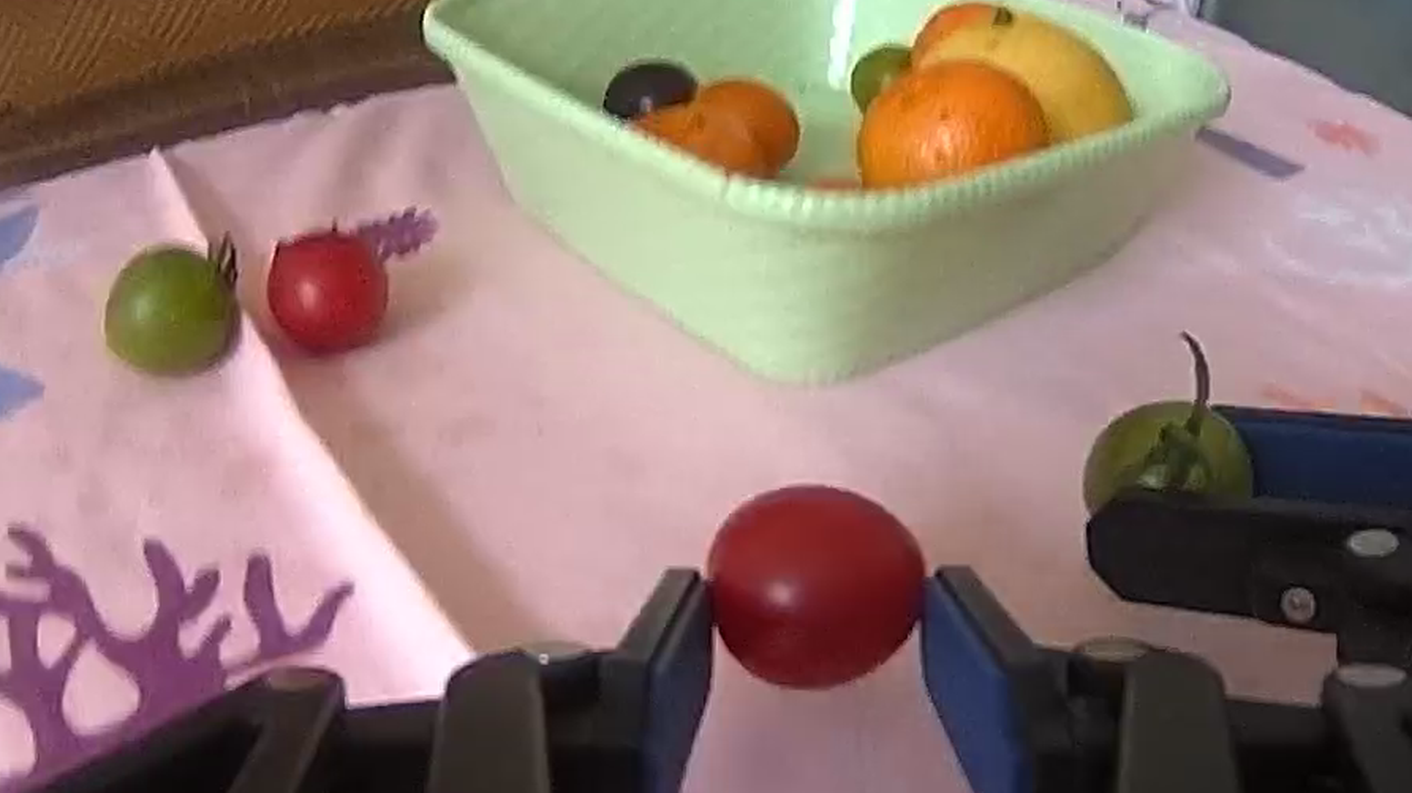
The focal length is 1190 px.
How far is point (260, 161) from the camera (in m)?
0.327
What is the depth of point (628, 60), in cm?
35.2
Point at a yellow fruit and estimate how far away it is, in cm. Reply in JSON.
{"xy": [1063, 67], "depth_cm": 28.0}
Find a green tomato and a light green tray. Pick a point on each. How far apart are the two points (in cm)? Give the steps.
Green tomato: at (168, 316), depth: about 22.2 cm
Light green tray: at (808, 288), depth: about 23.4 cm
Offset in the image plane: about 13.6 cm
Depth offset = 23.4 - 22.2 = 1.2 cm
Total distance = sqrt(offset in the image plane^2 + depth offset^2) = sqrt(13.6^2 + 1.2^2) = 13.7 cm
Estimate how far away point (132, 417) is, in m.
0.219
